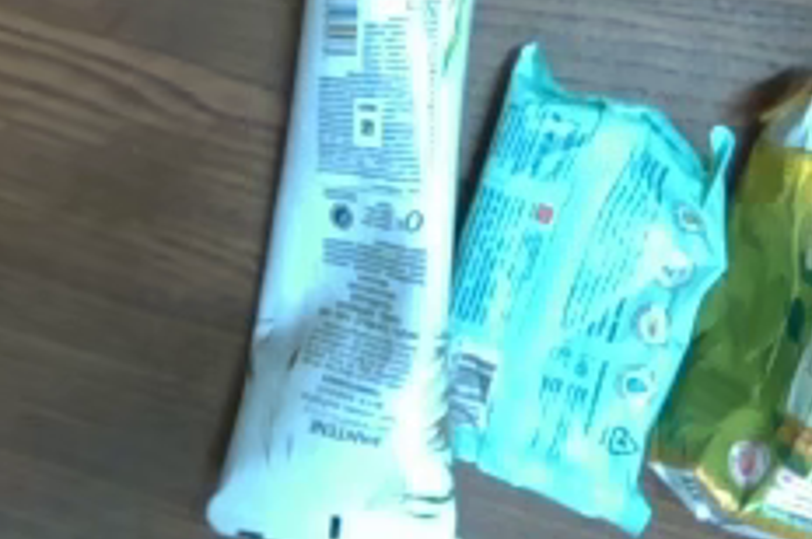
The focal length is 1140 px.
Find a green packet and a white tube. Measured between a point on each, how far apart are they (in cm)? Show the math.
Green packet: at (593, 253), depth ~ 34.0 cm
White tube: at (337, 460), depth ~ 33.2 cm
Difference across the image ~ 9.7 cm
Depth difference = 34.0 - 33.2 = 0.8 cm
Straight-line distance = sqrt(difference across the image**2 + depth difference**2) = sqrt(9.7**2 + 0.8**2) = 9.7 cm
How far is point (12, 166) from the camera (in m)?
0.365
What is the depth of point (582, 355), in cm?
34.0
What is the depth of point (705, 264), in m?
0.337
